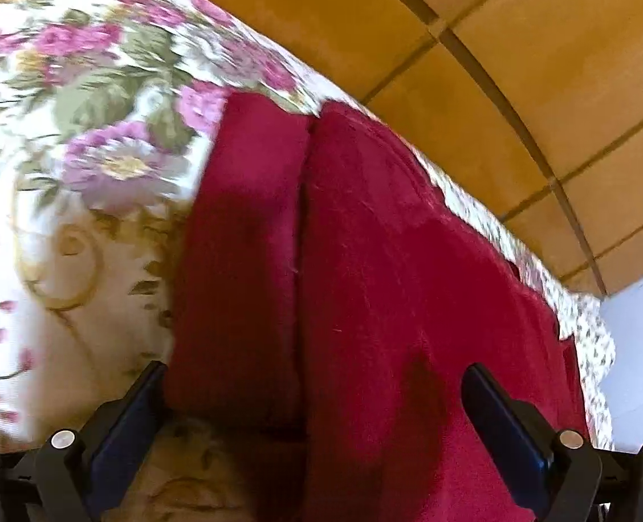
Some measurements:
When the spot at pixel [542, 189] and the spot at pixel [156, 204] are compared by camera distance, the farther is the spot at pixel [542, 189].
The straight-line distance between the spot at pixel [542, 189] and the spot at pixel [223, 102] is 0.632m.
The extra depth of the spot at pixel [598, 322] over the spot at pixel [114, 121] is 0.702m.
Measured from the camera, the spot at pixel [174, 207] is 0.152m away.
